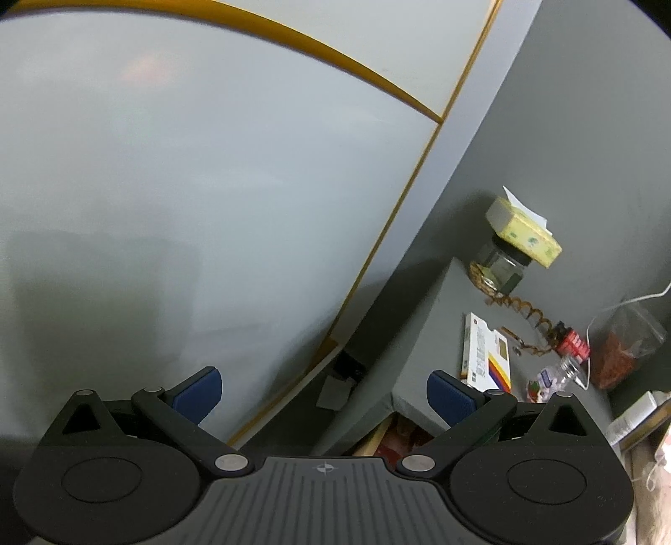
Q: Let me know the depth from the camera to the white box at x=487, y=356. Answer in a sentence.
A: In camera coordinates, the white box at x=487, y=356 has a depth of 13.0 inches.
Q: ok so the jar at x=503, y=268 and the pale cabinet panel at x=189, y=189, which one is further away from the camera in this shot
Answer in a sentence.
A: Of the pair the jar at x=503, y=268 and the pale cabinet panel at x=189, y=189, the one farther out is the jar.
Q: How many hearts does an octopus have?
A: An octopus has three hearts.
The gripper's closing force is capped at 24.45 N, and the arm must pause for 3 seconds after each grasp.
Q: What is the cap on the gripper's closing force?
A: The closing force is capped at 24.45 N.
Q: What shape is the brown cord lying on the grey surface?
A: A coiled spiral
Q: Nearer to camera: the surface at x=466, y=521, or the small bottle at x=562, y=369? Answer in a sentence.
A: When the surface at x=466, y=521 and the small bottle at x=562, y=369 are compared by distance to the camera, the closer is the surface at x=466, y=521.
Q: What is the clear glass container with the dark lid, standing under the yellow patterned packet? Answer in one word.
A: Jar
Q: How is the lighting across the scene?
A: The lighting is rather dim, with soft shadows on the white panel and grey wall.
